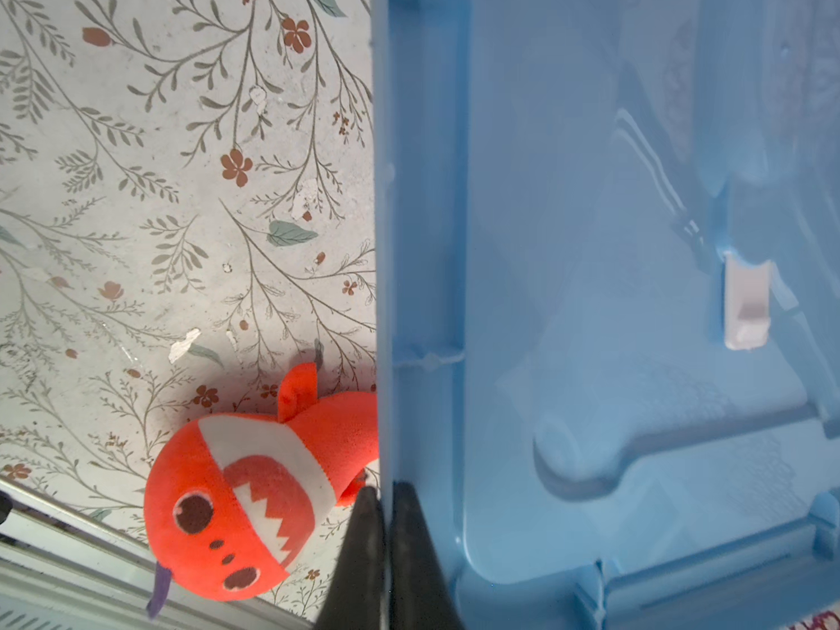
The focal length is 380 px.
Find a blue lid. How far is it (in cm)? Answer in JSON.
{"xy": [632, 122], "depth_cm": 10.5}
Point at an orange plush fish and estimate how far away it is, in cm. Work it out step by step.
Location: (250, 479)
Opposite edges: (215, 415), (292, 561)
Size in the image = √((292 − 215)² + (561 − 415)²) = 165 px
Physical size ≈ 11.0 cm
Depth = focal length × physical size ÷ size in the image = 380 × 11.0 ÷ 165 = 25.3 cm
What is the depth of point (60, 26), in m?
0.175
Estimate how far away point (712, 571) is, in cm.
14.5
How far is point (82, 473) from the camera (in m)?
0.283
